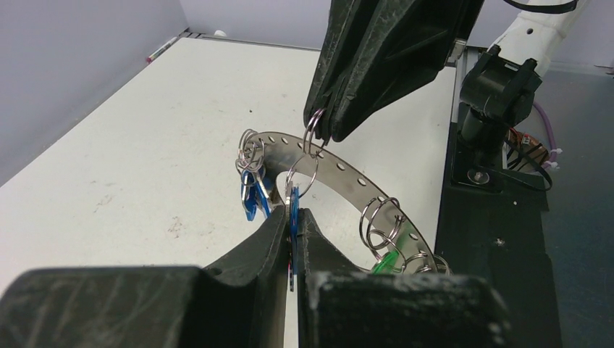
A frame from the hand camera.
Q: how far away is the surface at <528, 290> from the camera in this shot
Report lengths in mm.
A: The depth is 356 mm.
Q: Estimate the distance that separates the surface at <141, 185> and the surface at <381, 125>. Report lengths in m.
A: Approximately 0.420 m.
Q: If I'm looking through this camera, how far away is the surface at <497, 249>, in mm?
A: Depth: 391 mm.
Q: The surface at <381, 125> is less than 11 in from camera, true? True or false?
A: false
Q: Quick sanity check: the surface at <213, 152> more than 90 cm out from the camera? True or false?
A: false
